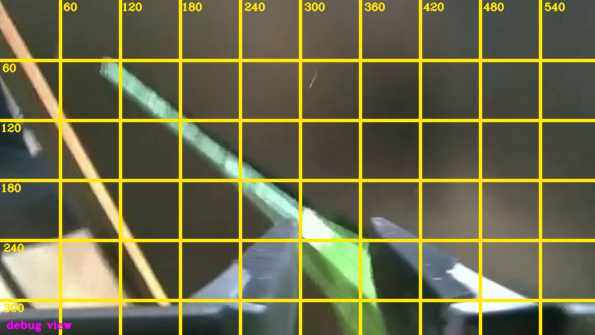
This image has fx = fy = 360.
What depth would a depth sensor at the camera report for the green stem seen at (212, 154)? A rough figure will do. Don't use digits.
Seven inches.
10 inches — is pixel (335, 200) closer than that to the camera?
Yes.
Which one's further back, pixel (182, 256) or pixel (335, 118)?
Pixel (182, 256).
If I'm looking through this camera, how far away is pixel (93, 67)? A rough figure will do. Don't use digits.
Seven inches.
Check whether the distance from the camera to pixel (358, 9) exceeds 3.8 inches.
Yes.
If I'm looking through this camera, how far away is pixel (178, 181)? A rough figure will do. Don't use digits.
Seven inches.
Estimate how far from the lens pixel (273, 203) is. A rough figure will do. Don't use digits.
Seven inches.
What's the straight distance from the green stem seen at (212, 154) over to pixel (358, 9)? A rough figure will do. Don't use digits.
Four inches.
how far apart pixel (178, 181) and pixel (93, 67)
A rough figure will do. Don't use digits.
Three inches.
